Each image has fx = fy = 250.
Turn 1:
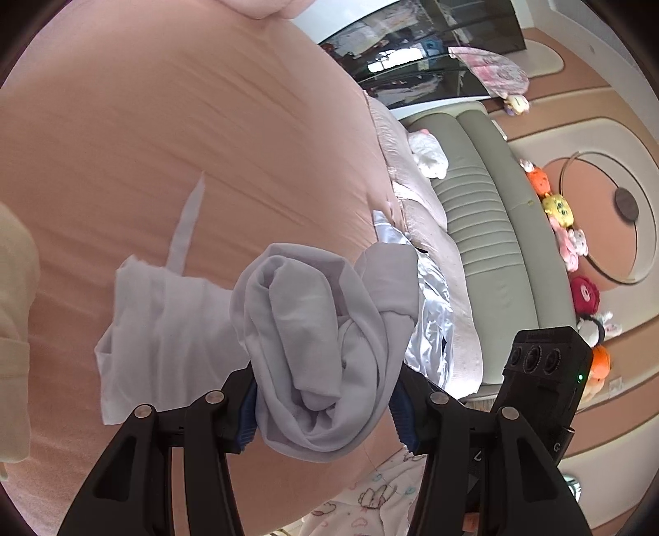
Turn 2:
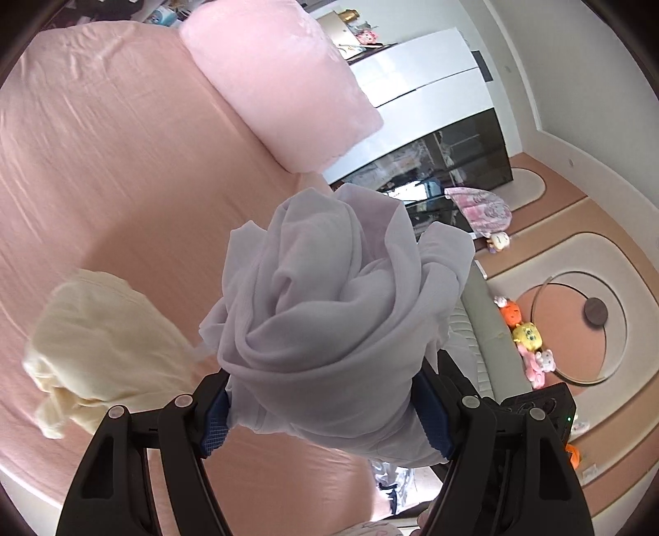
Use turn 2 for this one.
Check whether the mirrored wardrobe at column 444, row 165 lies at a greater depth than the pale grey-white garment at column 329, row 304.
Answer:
Yep
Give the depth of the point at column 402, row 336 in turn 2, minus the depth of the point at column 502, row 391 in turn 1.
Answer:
-0.051 meters
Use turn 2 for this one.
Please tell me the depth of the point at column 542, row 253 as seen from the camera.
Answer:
1.272 meters
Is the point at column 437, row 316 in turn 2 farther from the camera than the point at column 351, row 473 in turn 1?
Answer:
Nope
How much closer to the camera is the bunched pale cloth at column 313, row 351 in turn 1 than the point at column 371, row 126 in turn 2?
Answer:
0.640 meters
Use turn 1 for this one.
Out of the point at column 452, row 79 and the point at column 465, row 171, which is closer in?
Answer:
The point at column 465, row 171
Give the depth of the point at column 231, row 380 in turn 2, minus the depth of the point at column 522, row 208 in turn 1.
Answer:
-0.753 meters
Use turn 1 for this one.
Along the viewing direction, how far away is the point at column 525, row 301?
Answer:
0.771 meters
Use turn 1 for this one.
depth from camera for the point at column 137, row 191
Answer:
0.146 meters
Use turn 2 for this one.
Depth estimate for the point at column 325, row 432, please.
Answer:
0.079 meters
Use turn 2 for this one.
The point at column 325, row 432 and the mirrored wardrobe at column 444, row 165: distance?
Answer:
2.235 meters
